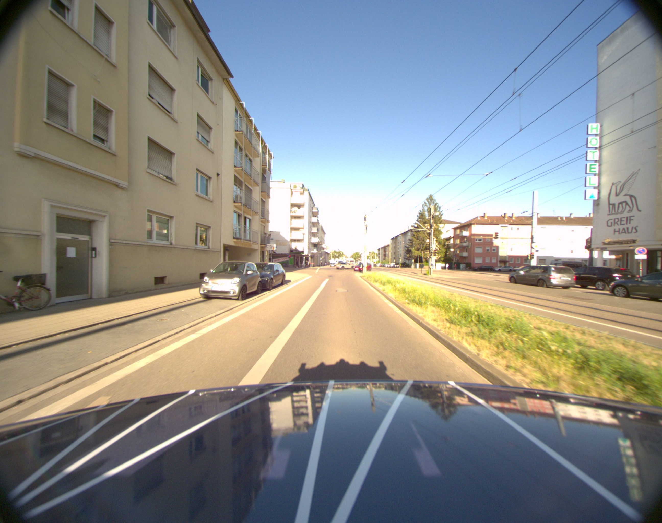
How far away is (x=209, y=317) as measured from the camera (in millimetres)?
6928

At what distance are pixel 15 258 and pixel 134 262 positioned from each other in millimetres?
3393

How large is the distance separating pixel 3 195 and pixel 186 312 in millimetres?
4979

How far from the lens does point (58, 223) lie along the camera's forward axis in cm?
695

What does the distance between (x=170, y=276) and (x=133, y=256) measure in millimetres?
2176

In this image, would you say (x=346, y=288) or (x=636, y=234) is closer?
(x=346, y=288)

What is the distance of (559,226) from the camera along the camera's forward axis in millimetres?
59859

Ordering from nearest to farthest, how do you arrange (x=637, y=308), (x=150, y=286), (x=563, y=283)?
(x=637, y=308) < (x=150, y=286) < (x=563, y=283)

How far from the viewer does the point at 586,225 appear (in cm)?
5988

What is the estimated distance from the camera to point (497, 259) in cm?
6005

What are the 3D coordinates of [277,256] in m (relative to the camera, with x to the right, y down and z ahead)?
(-12.99, -1.81, 54.91)

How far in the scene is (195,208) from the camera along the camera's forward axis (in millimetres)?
13102

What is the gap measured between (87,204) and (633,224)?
38.0 meters

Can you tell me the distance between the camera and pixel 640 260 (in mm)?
23970

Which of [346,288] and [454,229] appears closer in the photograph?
[346,288]

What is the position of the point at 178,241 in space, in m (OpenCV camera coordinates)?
(-7.80, -1.13, 11.77)

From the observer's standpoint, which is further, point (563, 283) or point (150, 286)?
point (563, 283)

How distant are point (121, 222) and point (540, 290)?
766 inches

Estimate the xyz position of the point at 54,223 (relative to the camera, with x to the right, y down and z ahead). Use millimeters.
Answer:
(-8108, -1184, 6783)

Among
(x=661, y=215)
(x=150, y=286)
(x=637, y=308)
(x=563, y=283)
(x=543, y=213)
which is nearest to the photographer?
(x=637, y=308)

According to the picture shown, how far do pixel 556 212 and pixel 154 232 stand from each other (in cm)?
8983

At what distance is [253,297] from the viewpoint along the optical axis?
10663 mm

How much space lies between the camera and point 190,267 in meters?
12.7
